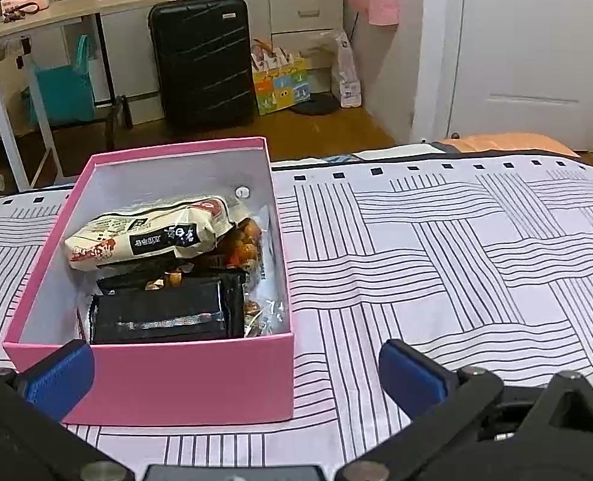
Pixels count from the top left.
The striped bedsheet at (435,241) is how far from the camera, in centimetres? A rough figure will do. About 50 centimetres from the camera.
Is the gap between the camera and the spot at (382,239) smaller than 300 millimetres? No
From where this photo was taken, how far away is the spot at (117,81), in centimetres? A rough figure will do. It's roughly 158 centimetres from the lens.
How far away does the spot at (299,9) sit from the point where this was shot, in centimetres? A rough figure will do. It's 169 centimetres away.
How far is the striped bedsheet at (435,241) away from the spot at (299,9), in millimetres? Best guess: 1531 millimetres.
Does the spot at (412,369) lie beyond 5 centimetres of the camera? Yes
